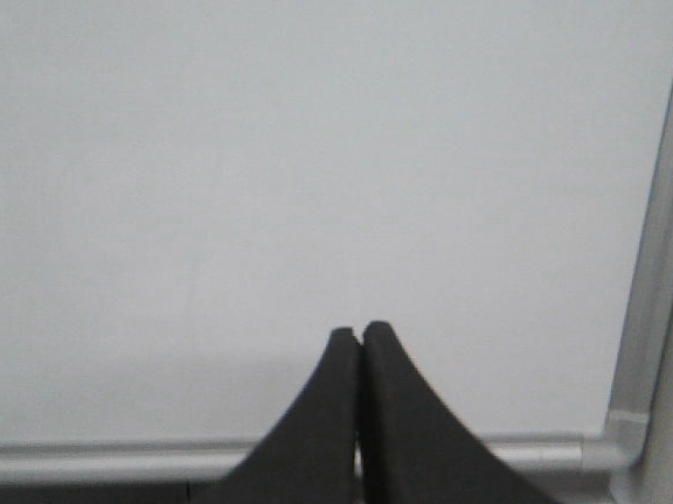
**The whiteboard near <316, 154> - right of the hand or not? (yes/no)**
no

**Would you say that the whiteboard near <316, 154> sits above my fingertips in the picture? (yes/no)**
Yes.

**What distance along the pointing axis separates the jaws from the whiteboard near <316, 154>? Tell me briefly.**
Still 19.1 centimeters.

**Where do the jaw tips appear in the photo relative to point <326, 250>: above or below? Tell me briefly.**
In the photo, the jaw tips are below point <326, 250>.

